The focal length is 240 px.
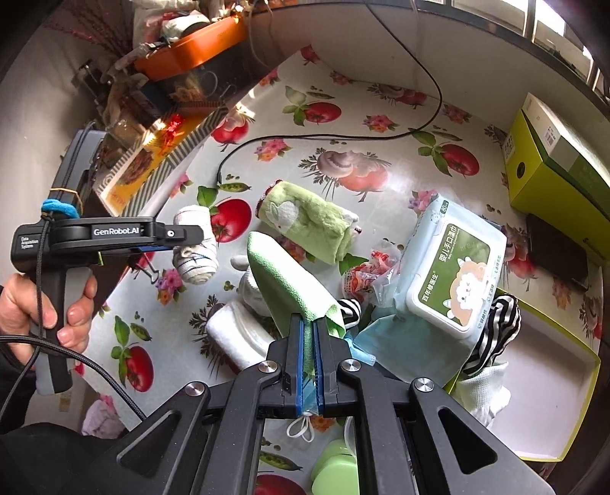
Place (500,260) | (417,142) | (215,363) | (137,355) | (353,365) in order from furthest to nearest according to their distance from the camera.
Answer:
(417,142)
(137,355)
(215,363)
(500,260)
(353,365)

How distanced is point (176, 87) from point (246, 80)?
0.18 metres

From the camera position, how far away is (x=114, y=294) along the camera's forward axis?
291mm

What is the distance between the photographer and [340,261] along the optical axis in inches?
9.91

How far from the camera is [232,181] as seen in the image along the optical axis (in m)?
0.33

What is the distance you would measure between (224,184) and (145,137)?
1.285 feet

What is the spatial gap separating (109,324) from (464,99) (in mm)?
737

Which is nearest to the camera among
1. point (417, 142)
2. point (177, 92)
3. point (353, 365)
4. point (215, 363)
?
point (353, 365)

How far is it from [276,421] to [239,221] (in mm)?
246

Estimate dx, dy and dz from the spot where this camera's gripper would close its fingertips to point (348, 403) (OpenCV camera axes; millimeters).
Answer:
(14, 12, -63)

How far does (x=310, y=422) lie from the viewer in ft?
0.63

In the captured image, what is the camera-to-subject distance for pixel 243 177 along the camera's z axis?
0.33 m

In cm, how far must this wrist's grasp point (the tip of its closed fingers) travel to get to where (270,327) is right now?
12.0

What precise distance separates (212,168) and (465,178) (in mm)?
393

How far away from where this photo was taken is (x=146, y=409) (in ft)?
0.72

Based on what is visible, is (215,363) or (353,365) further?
(215,363)

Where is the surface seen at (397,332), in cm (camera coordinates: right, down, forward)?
(7.4, 5.9, 17.2)

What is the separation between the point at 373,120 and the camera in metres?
0.33

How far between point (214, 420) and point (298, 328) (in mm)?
56

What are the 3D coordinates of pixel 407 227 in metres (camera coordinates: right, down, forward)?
(0.119, -0.037, 0.252)

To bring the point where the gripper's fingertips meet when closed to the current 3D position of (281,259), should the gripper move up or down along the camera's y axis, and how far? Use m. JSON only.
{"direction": "up", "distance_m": 0.036}

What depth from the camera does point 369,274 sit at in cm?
20.4

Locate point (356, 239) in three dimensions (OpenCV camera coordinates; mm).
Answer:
(58, -22, 257)

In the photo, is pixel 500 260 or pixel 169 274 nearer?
pixel 500 260

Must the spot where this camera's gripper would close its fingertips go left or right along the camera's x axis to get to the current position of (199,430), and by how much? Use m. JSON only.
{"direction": "left", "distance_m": 0.032}

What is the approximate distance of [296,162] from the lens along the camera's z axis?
0.32 meters
